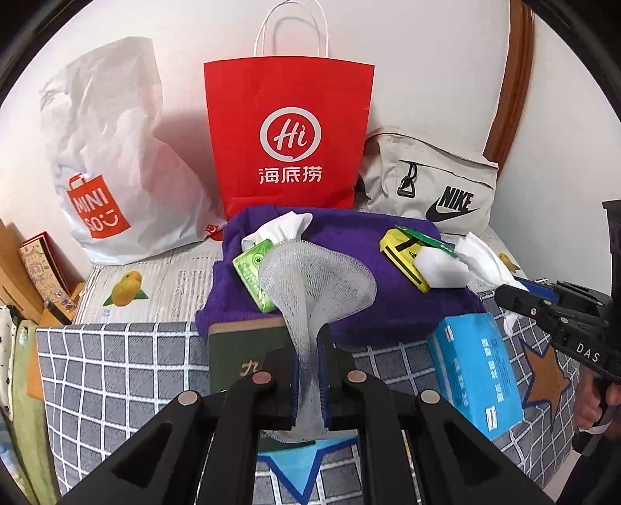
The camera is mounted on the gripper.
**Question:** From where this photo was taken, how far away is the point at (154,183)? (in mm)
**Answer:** It's roughly 236 millimeters from the lens.

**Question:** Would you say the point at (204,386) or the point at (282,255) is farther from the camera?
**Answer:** The point at (204,386) is the farther one.

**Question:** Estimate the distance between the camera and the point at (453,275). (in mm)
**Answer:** Maybe 272 millimeters.

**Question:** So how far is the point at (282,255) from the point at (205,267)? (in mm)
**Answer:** ~250 millimeters

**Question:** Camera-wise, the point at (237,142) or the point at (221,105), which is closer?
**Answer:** The point at (221,105), it seems.

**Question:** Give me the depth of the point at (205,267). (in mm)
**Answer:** I'd say 331 millimeters.

